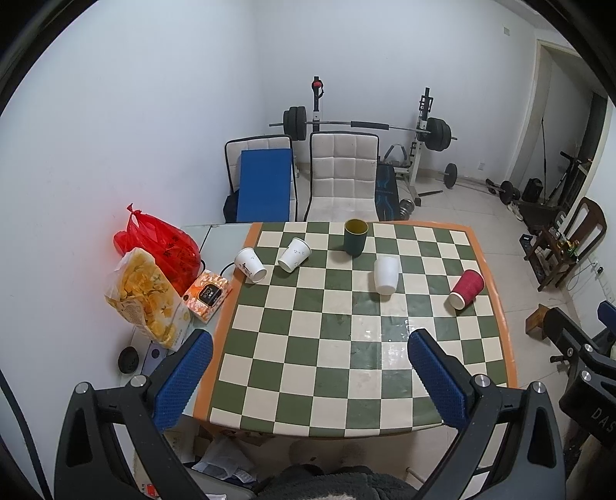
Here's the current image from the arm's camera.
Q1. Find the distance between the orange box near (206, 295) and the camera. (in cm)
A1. 60.8 cm

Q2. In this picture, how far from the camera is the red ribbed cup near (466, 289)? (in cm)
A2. 56.5 cm

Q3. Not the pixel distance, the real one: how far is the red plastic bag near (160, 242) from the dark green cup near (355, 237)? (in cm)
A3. 58.3 cm

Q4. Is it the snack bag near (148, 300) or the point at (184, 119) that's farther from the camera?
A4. The point at (184, 119)

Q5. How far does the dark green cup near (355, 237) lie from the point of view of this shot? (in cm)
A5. 68.1 cm

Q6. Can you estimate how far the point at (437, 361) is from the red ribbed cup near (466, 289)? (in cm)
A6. 62.4 cm

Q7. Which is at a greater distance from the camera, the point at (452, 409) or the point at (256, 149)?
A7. The point at (256, 149)

